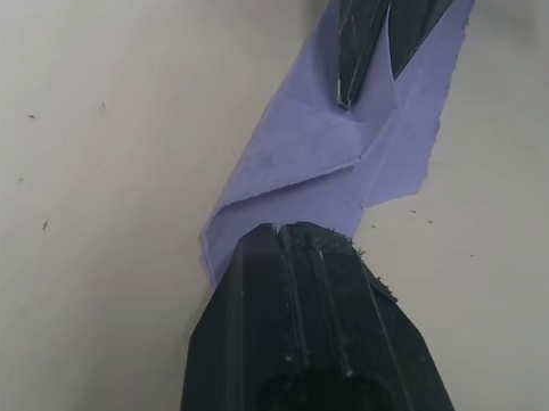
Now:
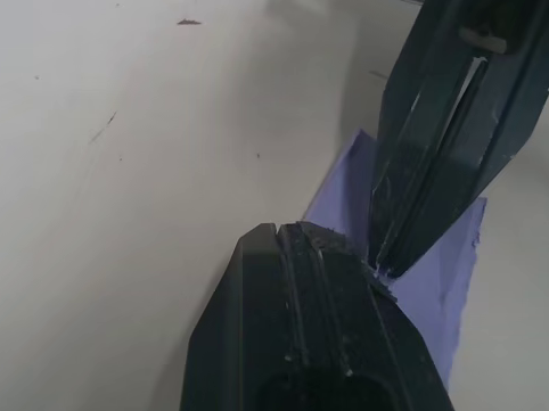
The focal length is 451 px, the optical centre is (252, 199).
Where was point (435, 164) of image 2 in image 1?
moved
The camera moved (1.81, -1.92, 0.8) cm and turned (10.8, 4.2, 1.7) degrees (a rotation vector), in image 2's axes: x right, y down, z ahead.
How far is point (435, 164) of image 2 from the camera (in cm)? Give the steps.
Match in image 1: it moved, so can't triangulate
Depth ≈ 9.4 cm
